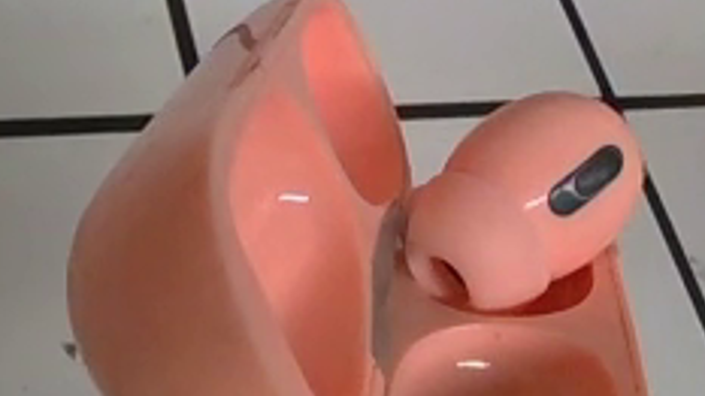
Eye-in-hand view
<question>Measuring x from the photo's centre, increasing to the left, is the lid's horizontal error positive or negative?</question>
<answer>positive</answer>
<question>Which would a tape measure from the camera show a smaller reading for, the coral-pink earbud at (537, 188) or the lid?</question>
<answer>the lid</answer>
<question>If the photo were cut vertically halfway between the coral-pink earbud at (537, 188) and the lid, would the lid be on the right or left piece?</question>
<answer>left</answer>
